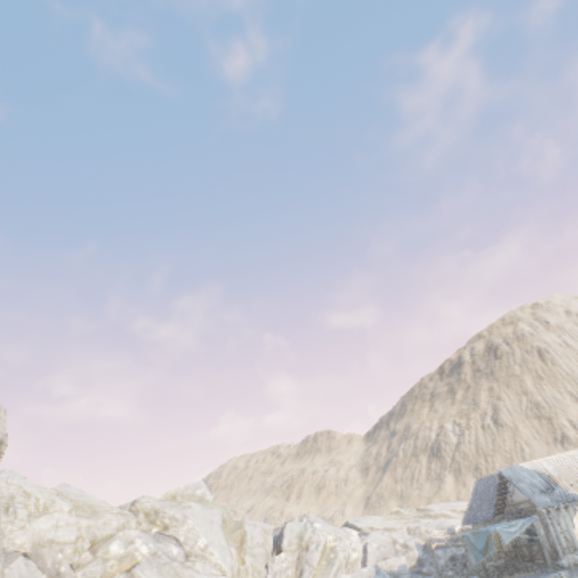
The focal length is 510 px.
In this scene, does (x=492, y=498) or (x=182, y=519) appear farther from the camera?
(x=182, y=519)

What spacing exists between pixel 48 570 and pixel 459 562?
2920 cm

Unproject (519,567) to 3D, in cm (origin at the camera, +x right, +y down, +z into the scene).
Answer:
(1481, 1788, 2917)

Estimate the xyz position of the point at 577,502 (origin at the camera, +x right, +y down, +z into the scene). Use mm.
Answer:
(18168, 13458, 29089)

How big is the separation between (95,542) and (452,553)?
89.8 feet

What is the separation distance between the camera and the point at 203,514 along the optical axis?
39.6 metres

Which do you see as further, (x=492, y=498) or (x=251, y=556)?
(x=251, y=556)

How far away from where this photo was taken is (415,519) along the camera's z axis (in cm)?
5085

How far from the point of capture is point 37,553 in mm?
29479

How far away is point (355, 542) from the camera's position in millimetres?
39724

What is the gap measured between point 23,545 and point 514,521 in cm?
2953

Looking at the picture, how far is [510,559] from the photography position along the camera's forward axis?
97.5 ft

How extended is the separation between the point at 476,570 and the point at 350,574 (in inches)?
364

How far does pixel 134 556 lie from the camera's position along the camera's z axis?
32.6 m

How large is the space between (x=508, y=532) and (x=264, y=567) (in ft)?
65.1

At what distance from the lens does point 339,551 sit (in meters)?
37.7

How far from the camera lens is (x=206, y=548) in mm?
35891

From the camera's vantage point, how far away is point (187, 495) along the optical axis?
42167 millimetres

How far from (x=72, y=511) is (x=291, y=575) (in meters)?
16.6

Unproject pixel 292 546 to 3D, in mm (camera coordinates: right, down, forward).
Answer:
(379, 21416, 39087)
